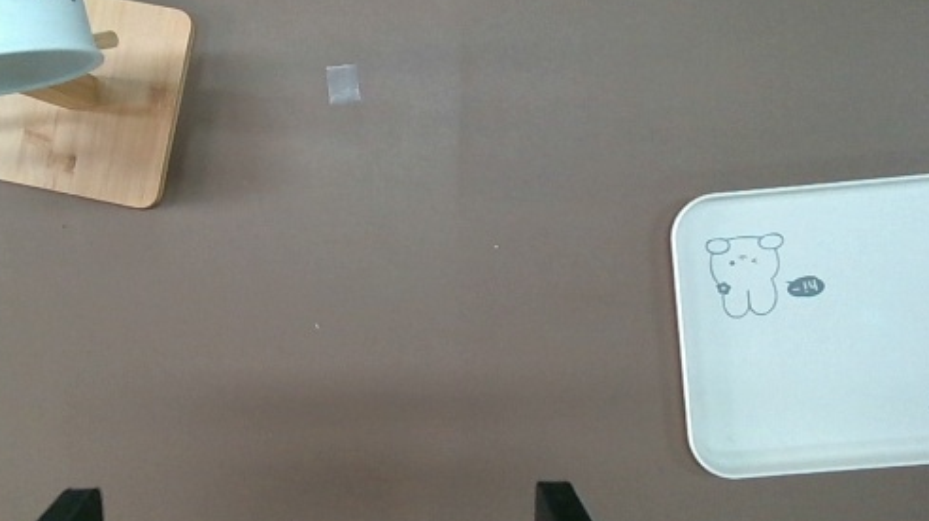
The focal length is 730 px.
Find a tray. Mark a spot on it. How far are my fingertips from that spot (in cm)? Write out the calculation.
Where the fingertips would meet: pixel (324, 501), depth: about 16.4 cm
Tray: pixel (824, 293), depth: about 55.9 cm
Ahead = object depth - fingertip depth = 55.9 - 16.4 = 39.5 cm
Right of the fingertips: about 36.0 cm
Down from the fingertips: about -1.0 cm
Total distance = sqrt(ahead^2 + right^2 + down^2) = sqrt(39.5^2 + 36.0^2 + (-1.0)^2) = 53.5 cm
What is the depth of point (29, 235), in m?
0.589
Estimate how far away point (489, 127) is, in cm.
57.2
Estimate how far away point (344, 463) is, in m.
0.579
